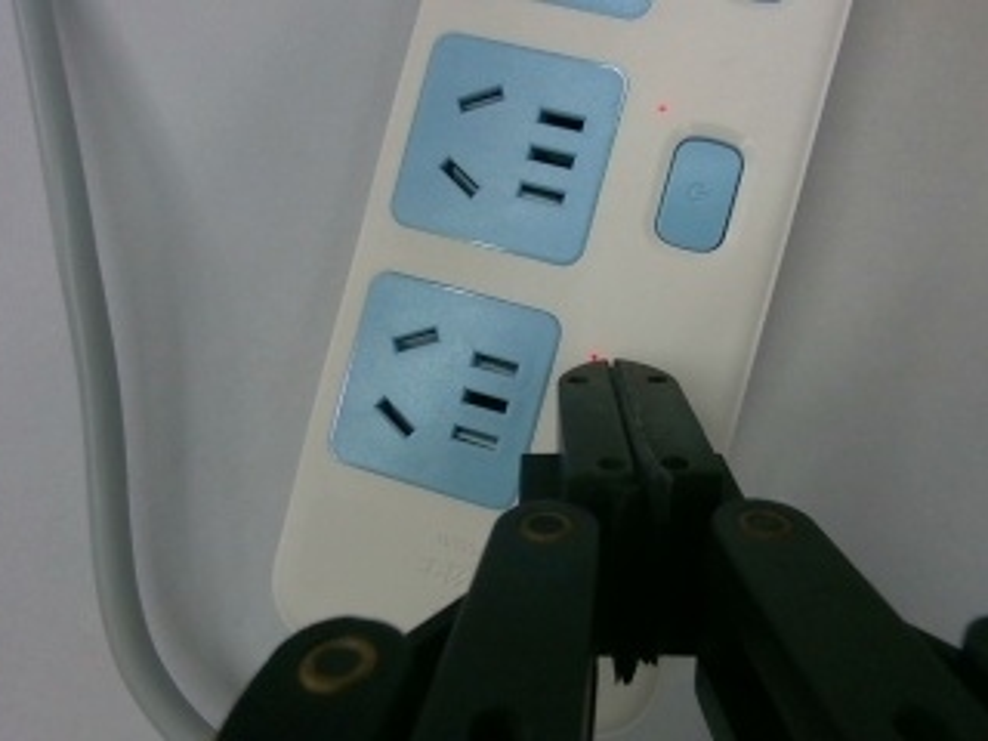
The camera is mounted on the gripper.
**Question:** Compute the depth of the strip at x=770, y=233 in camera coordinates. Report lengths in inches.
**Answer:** Approx. 4 in

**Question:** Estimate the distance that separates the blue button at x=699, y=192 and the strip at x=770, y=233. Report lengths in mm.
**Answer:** Approx. 14 mm

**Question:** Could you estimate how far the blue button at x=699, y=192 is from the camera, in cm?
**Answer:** Approx. 11 cm

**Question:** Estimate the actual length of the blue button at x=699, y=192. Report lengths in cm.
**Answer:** Approx. 2 cm

